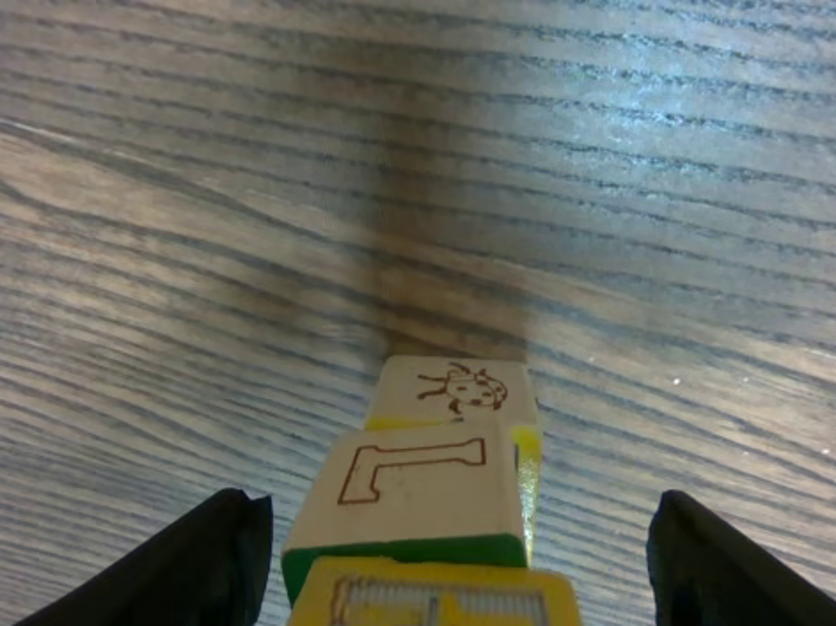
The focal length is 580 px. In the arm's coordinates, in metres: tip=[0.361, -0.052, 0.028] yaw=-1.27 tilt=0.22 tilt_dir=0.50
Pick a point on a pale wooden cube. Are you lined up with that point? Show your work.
Pale wooden cube: pixel (410, 502)
Spot straight below the gripper: (442, 434)
Error right in the picture ≈ -0.002 m
Error up in the picture ≈ 0.015 m (measured in the arm's xy plane; from this camera angle, the point appears below the landing spot)
Picture right, in the arm's axes = (cos(yaw), sin(yaw)) = (cos(-1.27), sin(-1.27)) = (0.296, -0.955)
Picture up, in the arm's axes = (-sin(yaw), cos(yaw)) = (0.955, 0.296)
Move = error right * picture right + error up * picture up = -0.002 * (0.296, -0.955) + 0.015 * (0.955, 0.296) = (0.014, 0.006) m
New position = tip + move = (0.361, -0.052) + (0.014, 0.006) = (0.375, -0.046) m
Length of the move = sqrt(0.014^2 + 0.006^2) = 0.015 m
Lined up (within 0.02 m)? 0.015 < 0.02, so yes
